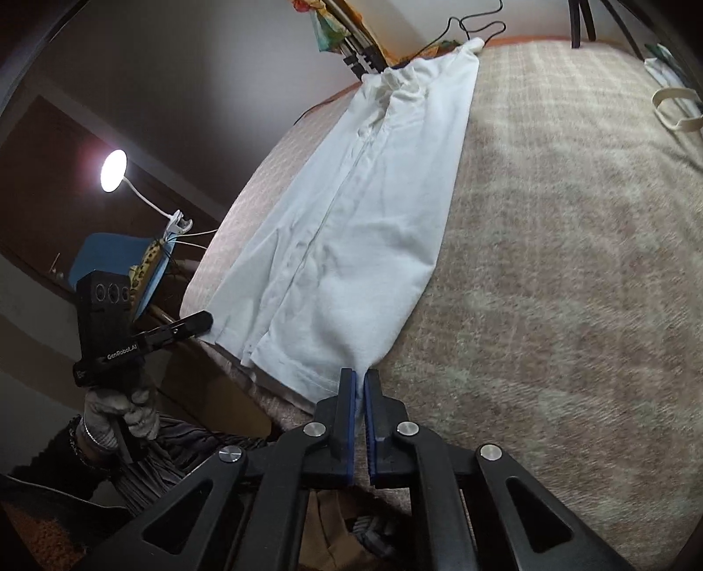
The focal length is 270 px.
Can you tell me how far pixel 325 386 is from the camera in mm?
137

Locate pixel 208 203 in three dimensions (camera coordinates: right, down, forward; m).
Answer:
(-0.965, -0.637, 1.533)

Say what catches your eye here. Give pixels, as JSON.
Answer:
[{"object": "clip lamp", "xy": [115, 170]}]

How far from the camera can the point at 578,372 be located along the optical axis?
7.9cm

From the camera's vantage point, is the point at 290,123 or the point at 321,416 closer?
the point at 321,416

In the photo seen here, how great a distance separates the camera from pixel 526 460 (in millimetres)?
78

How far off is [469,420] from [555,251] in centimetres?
8.9

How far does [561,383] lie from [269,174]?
0.516 meters

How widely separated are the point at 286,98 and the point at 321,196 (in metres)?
0.659

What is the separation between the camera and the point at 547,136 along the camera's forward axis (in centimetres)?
12.0

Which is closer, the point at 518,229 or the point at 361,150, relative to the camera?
the point at 518,229

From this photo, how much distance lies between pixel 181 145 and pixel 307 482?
156.5 cm

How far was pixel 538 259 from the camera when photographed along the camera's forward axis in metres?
0.107

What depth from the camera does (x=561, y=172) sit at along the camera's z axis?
4.17 inches

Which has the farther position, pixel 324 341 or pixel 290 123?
pixel 290 123

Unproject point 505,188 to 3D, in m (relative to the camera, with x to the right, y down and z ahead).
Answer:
(0.091, -0.065, 0.131)

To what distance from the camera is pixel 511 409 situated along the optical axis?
9.3 centimetres

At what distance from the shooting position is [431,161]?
0.175m
